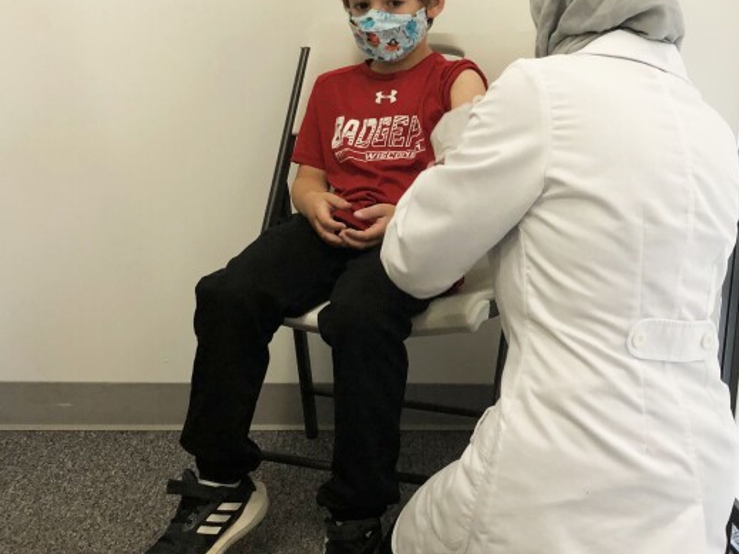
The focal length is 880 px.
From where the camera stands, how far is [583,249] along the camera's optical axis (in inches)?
41.1

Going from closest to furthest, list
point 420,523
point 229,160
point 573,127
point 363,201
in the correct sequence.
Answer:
1. point 573,127
2. point 420,523
3. point 363,201
4. point 229,160

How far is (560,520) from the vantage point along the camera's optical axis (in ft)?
3.48

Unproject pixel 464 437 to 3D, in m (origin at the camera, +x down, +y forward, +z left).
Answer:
(0.37, 2.01, -0.22)

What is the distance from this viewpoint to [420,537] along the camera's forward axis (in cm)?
124

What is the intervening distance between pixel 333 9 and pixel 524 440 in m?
1.12

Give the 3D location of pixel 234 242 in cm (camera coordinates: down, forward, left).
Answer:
(-8, 196, 29)

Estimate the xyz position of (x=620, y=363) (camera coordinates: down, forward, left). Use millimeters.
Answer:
(106, 1049, -305)

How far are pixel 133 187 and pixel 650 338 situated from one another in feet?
4.10

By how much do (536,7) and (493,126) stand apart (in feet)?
0.77

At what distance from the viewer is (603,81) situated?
1.04 m

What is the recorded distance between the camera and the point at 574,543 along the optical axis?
1058mm

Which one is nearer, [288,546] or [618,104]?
[618,104]

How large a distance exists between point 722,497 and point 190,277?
1.24m

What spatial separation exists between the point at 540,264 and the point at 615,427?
0.22 m

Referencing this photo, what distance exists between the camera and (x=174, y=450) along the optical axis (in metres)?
1.92

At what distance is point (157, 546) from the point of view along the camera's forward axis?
4.45ft

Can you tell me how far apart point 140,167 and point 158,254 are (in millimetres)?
192

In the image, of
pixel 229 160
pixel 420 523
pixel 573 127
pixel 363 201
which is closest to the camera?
pixel 573 127

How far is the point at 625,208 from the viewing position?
1023 mm

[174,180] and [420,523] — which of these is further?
[174,180]

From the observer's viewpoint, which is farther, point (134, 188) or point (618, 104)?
point (134, 188)

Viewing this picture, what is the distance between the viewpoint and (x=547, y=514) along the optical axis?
3.49ft
